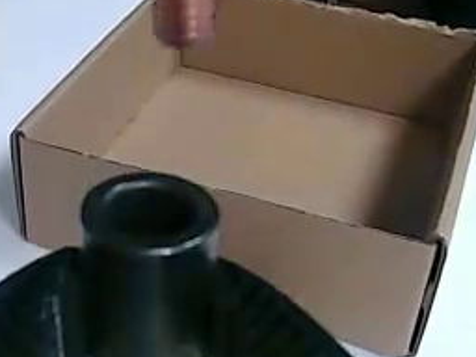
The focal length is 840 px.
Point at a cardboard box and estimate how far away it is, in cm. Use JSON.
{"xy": [328, 121], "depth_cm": 40.6}
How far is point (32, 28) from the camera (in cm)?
48.5
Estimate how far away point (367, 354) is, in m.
0.290
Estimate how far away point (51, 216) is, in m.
0.319
